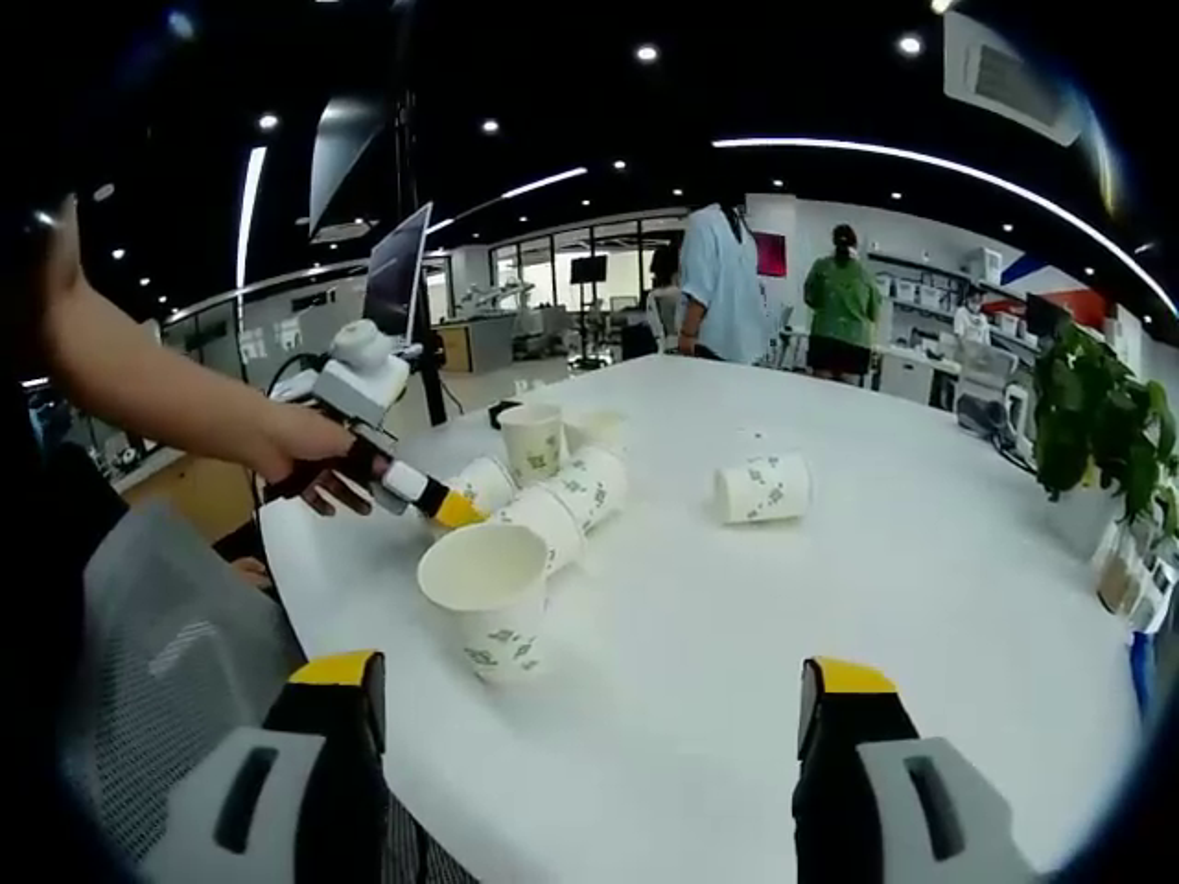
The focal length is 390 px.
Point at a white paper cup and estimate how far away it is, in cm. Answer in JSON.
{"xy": [538, 511], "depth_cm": 27.8}
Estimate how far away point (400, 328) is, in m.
0.539
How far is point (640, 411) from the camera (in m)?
0.685
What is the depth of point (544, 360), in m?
5.223
